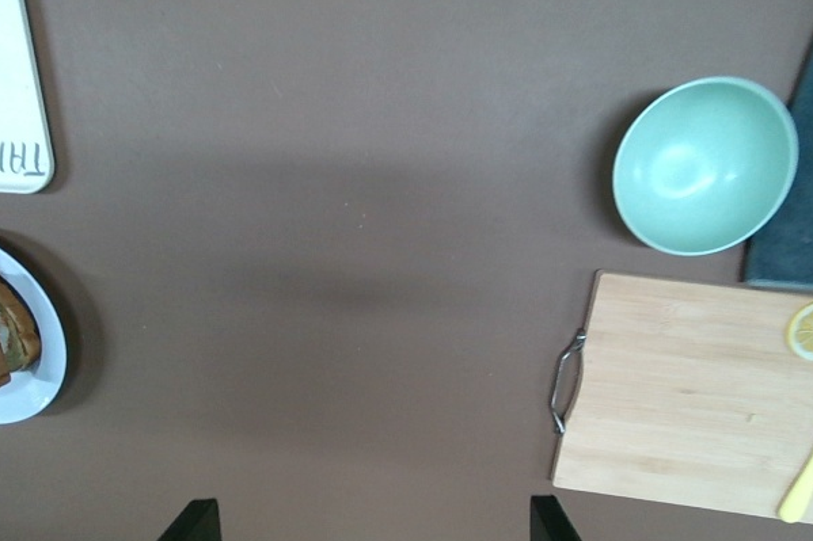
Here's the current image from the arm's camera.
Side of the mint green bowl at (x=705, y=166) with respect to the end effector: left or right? Right
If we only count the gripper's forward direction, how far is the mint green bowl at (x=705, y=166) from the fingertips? 291 mm
